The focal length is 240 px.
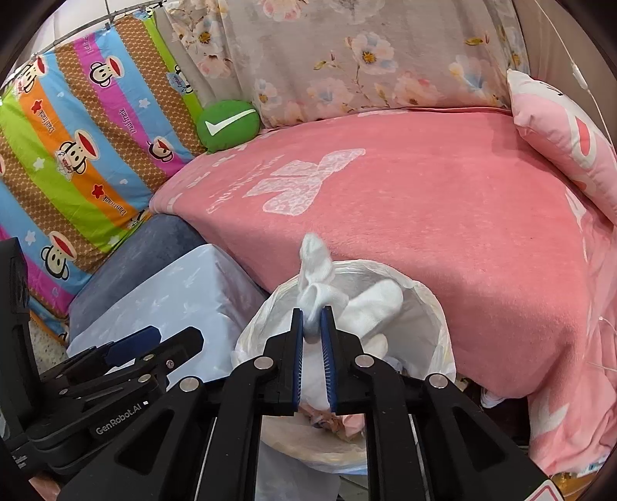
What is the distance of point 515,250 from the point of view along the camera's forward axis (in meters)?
0.21

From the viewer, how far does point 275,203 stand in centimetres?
45.1

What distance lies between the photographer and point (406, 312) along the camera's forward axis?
11.65 inches

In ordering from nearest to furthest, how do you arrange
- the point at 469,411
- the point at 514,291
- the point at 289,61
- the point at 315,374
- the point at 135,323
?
the point at 469,411 < the point at 315,374 < the point at 514,291 < the point at 135,323 < the point at 289,61

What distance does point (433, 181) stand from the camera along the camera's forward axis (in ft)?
1.14

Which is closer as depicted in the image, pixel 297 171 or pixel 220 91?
pixel 297 171

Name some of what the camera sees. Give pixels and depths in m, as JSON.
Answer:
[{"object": "trash bin", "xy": [436, 308], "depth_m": 0.226}]

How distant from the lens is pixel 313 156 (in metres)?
0.58

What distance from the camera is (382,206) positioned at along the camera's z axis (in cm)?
34.7

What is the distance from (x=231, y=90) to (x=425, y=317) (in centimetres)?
135.4

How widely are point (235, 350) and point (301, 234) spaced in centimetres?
19.8

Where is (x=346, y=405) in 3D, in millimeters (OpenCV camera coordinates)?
(12, 46, 65)

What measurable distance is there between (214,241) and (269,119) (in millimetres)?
785

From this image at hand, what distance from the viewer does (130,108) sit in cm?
71.3

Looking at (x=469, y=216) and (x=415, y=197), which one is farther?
(x=415, y=197)

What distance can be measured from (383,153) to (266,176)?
11.66 inches

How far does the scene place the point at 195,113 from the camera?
102.9 centimetres

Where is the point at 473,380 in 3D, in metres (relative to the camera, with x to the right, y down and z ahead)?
(0.272, 0.201, 0.290)
